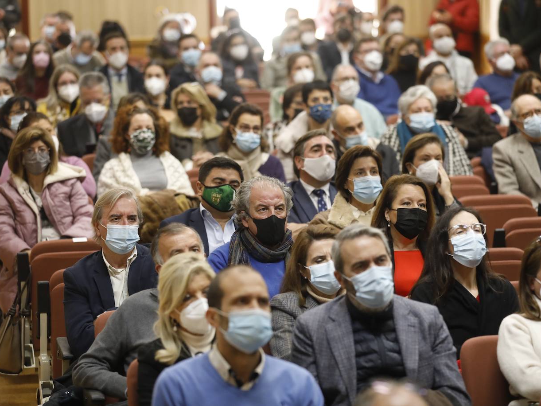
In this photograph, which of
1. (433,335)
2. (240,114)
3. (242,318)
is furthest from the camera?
(240,114)

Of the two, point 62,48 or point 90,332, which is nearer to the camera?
point 90,332

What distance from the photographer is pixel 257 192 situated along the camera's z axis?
7.76 metres

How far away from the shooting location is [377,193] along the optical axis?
8.93m

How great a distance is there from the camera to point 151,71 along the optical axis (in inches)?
605

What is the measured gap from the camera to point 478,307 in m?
6.96

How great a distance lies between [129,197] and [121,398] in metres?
1.87

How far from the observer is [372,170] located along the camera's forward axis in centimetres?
894

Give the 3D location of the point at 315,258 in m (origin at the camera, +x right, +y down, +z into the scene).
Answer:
(0.16, 0.20, 6.62)

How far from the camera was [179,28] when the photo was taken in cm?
1885

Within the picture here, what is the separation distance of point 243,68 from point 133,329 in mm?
12829

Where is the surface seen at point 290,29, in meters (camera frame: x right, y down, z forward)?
(0.22, -1.89, 19.72)

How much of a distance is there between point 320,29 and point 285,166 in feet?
37.4

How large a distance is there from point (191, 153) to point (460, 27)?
9.49 m

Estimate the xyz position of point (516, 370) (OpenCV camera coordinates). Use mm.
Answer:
(826, 563, 6103)

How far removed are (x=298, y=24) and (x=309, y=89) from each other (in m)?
8.97

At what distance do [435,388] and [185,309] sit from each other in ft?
2.91

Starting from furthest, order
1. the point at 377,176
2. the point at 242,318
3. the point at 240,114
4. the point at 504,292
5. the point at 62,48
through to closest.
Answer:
the point at 62,48 > the point at 240,114 > the point at 377,176 > the point at 504,292 > the point at 242,318

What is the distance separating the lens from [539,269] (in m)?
6.38

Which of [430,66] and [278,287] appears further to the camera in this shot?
[430,66]

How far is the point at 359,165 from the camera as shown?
8905mm

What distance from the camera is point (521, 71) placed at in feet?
60.5

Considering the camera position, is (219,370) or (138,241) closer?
(219,370)
